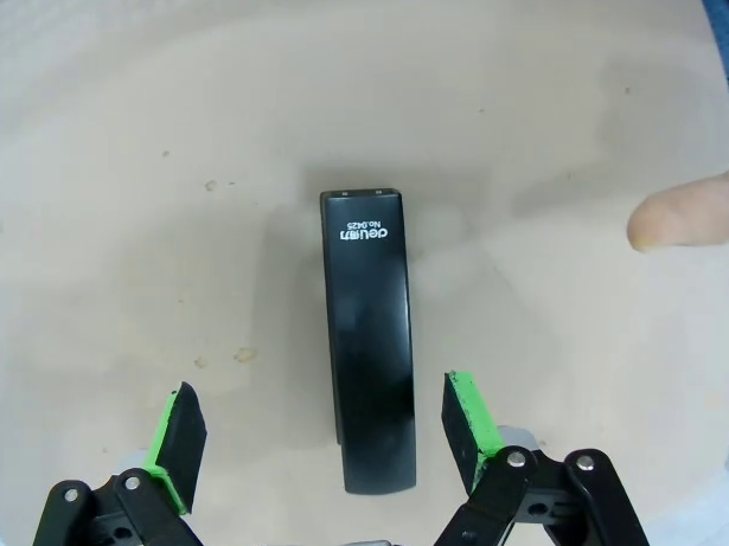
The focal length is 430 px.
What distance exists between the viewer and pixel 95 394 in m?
0.188

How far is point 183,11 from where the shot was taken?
15.8 cm

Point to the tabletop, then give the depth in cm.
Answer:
(128, 171), 17.0 cm

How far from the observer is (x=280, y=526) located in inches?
8.25

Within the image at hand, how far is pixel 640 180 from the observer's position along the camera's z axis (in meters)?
0.185

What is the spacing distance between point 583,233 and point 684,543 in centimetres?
32.1

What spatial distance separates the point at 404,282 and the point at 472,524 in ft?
0.275

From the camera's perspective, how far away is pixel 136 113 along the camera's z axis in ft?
0.544

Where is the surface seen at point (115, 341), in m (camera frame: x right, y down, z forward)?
(-0.121, 0.033, 0.184)

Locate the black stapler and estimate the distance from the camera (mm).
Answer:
(366, 349), 143 mm

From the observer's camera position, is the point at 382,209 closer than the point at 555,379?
Yes

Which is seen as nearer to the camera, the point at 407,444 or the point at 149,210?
the point at 407,444

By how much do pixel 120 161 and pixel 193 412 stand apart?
0.117m

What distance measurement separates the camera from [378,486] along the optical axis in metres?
0.145

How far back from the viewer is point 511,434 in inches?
4.38

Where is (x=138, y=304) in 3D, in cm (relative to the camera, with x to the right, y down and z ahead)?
(-10.5, 1.4, 18.2)

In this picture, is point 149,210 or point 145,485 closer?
point 145,485

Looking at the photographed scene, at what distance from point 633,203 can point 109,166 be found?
25.3cm

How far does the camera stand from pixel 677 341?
20.4 cm
